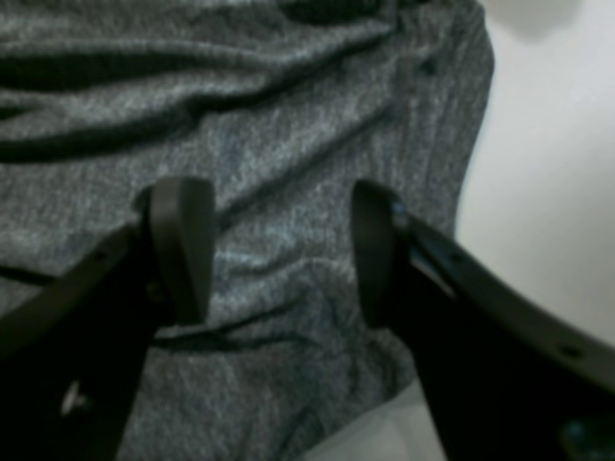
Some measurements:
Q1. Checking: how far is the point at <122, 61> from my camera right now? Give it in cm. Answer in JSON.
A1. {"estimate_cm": 17.0}

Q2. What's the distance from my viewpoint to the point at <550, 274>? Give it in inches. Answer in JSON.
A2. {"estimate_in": 7.2}

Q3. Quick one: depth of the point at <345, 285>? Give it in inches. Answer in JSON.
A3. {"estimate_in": 6.4}

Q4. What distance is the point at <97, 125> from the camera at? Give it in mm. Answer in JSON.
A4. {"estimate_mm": 164}

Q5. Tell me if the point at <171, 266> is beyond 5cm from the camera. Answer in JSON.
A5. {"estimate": true}

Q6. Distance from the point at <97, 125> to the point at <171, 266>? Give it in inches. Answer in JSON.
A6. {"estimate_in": 4.9}

